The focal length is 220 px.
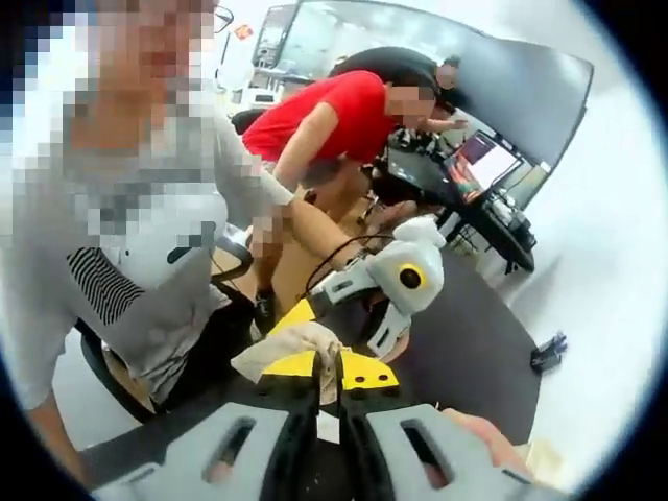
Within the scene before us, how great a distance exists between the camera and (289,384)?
0.240ft

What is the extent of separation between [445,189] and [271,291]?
86.1 centimetres

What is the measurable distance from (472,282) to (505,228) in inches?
30.80

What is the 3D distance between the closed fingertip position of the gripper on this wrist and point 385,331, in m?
0.106

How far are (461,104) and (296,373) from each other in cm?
92.7

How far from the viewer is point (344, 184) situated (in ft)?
3.291

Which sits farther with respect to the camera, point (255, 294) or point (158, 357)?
point (255, 294)

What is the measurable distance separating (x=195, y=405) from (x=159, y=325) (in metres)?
0.183

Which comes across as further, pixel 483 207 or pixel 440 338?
pixel 483 207

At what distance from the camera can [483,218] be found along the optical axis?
1022 mm

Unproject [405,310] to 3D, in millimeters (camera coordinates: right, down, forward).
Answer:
(79, 66, 223)

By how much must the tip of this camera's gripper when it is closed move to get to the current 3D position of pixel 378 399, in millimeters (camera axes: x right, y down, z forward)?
(5, -4, -65)

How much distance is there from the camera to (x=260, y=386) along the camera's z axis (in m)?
0.068

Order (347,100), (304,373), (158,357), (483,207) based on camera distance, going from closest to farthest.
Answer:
(304,373), (158,357), (347,100), (483,207)

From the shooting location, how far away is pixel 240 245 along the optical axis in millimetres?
585

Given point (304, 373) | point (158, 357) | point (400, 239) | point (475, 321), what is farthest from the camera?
point (475, 321)

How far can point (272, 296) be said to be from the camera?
100.8 cm

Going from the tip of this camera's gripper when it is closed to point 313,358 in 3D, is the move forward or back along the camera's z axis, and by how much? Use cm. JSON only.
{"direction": "back", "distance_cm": 2.8}

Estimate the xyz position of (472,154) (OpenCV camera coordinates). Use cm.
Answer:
(48.1, -32.6, 59.5)

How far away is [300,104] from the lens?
0.694m

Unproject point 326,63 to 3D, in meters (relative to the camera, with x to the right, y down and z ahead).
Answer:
(-0.069, -2.190, 1.897)

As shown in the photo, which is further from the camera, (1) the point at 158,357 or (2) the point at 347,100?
(2) the point at 347,100

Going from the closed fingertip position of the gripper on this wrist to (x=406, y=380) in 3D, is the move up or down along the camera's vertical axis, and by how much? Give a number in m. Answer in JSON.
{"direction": "down", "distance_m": 0.162}

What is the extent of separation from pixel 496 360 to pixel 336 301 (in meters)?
0.491

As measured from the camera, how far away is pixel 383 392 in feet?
0.216

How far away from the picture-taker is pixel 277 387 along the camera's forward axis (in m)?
0.069

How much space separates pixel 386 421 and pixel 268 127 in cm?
94.0
